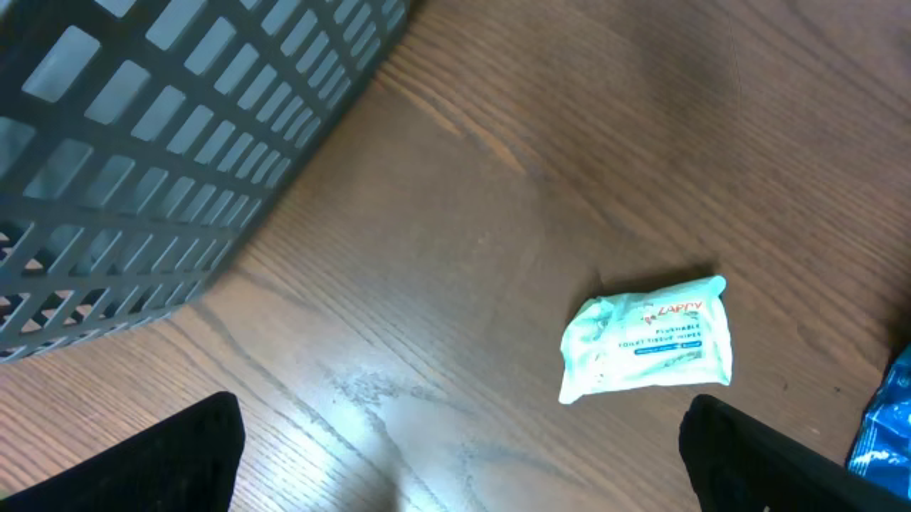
- With respect to the gripper, is the teal wipes packet located on the left or on the right?
= right
- Along the tool's pointing axis, how far past the tip is the teal wipes packet in centimetres? Number only.
= 20.6
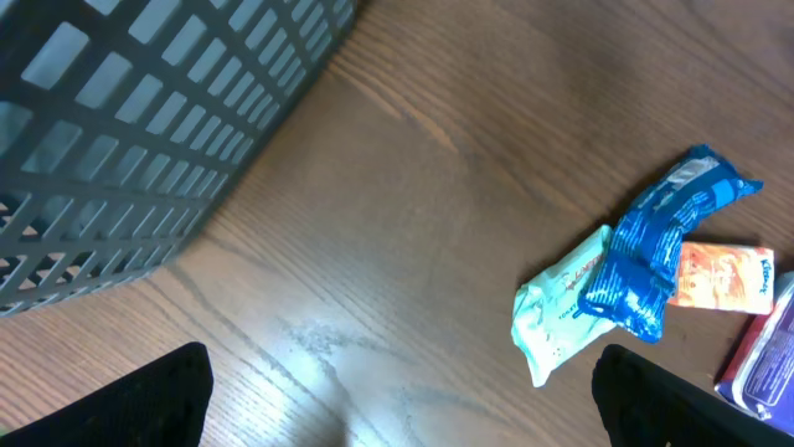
- With respect to the gripper, is the pale green packet located on the left or on the right?
= right
- Along the tool's pointing axis, how far past the tip is the pale green packet in centimetres? Number only.
= 18.5
